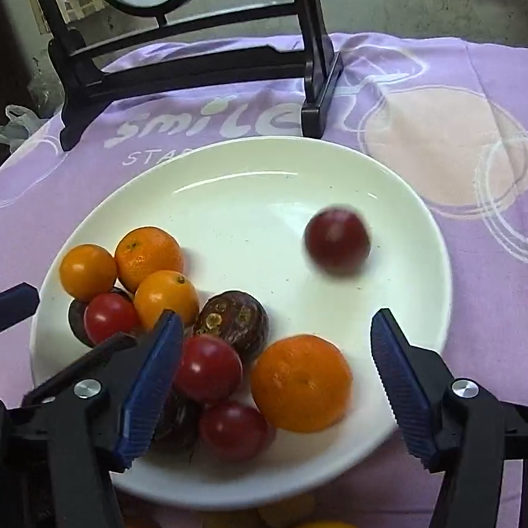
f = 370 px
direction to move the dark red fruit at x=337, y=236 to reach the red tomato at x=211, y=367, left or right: left
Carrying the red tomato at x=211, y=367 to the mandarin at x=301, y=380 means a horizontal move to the right in the frame.
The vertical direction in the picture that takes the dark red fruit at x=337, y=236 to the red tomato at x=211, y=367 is down.
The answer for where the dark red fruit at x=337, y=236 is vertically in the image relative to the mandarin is up.
